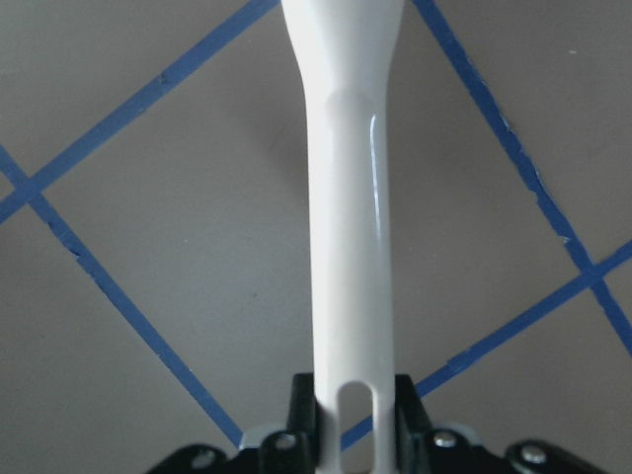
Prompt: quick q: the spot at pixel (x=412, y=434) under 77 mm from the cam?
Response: no

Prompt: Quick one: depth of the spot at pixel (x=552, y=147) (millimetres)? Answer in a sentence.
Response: It's 261 mm away.

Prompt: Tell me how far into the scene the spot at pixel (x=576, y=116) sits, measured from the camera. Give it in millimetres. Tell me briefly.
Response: Roughly 258 mm from the viewpoint.

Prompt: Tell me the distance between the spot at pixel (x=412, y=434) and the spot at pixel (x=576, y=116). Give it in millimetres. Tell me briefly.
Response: Roughly 219 mm in a straight line.

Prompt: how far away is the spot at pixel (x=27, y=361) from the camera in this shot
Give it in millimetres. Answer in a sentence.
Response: Its depth is about 276 mm.

